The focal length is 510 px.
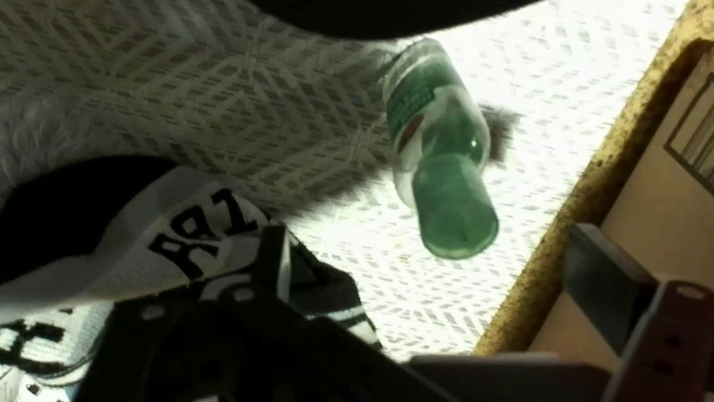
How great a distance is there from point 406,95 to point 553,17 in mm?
84

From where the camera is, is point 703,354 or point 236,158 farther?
point 236,158

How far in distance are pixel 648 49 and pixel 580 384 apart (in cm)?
19.8

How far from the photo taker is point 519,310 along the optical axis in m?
0.338

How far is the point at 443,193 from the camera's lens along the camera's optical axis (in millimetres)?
151

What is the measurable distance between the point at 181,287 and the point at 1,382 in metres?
0.239

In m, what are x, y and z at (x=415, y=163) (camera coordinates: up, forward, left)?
(0.012, 0.167, -0.019)

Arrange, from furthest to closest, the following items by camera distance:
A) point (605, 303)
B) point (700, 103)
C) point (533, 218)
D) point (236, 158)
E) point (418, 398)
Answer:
point (533, 218), point (236, 158), point (700, 103), point (605, 303), point (418, 398)

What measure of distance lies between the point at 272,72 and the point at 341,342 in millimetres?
175

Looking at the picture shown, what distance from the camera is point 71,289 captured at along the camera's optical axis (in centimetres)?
19.3

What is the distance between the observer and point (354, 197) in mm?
281

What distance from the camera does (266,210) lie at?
285mm

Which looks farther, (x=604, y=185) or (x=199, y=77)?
(x=604, y=185)

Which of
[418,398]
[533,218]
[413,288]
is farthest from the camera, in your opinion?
[413,288]

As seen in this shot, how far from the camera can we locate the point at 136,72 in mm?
237

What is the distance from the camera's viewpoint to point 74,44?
9.00 inches

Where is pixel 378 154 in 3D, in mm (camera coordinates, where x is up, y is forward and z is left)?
(24, 266, -11)

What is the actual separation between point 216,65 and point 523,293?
22.9cm

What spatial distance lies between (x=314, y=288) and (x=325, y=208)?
0.045 meters

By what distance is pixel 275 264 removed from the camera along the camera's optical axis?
5.05 inches

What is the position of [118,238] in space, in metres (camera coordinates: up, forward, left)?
(-0.016, 0.210, 0.100)

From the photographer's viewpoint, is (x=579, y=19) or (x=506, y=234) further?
(x=506, y=234)

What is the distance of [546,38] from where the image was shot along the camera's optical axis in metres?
0.233
